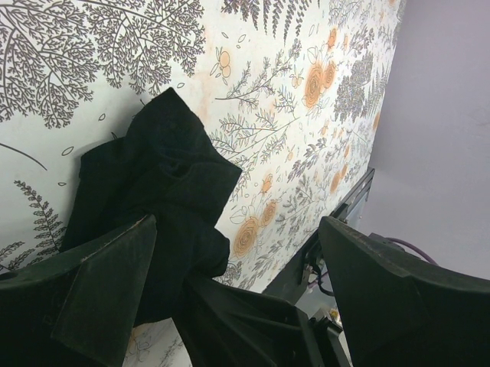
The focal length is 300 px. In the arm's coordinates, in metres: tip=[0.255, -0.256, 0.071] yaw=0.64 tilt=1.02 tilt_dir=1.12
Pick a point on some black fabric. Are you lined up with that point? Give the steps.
Black fabric: pixel (164, 171)
Going straight down, the gripper lands at: (187, 202)
Offset right in the picture ~ -0.013 m
Offset up in the picture ~ 0.024 m
Picture right, in the arm's axes = (cos(yaw), sin(yaw)) = (cos(0.64), sin(0.64)) = (0.802, 0.597)
Picture up, in the arm's axes = (-sin(yaw), cos(yaw)) = (-0.597, 0.802)
Move = offset right * picture right + offset up * picture up = -0.013 * (0.802, 0.597) + 0.024 * (-0.597, 0.802) = (-0.025, 0.011) m
Target = tip + move = (0.255, -0.256) + (-0.025, 0.011) = (0.230, -0.245) m
Length of the move = sqrt((-0.025)**2 + 0.011**2) = 0.027 m
Lined up (within 0.02 m)? 0.027 >= 0.02, so no
